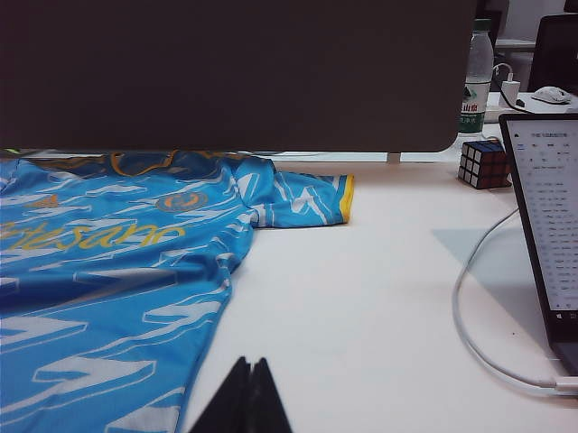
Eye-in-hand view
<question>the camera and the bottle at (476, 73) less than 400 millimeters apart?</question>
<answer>no</answer>
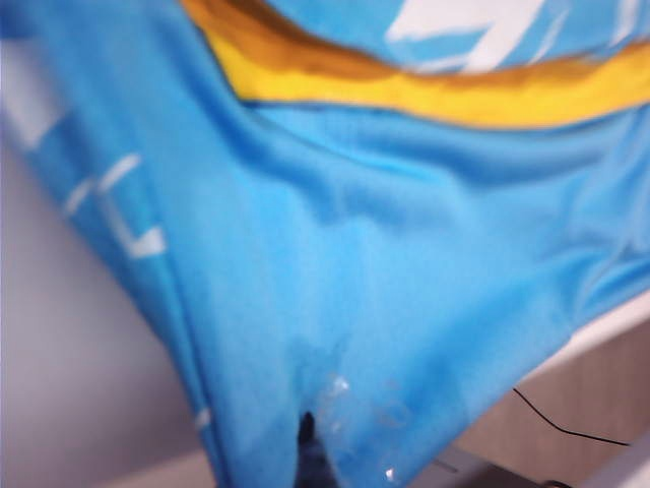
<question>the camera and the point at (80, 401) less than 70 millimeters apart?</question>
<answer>no</answer>
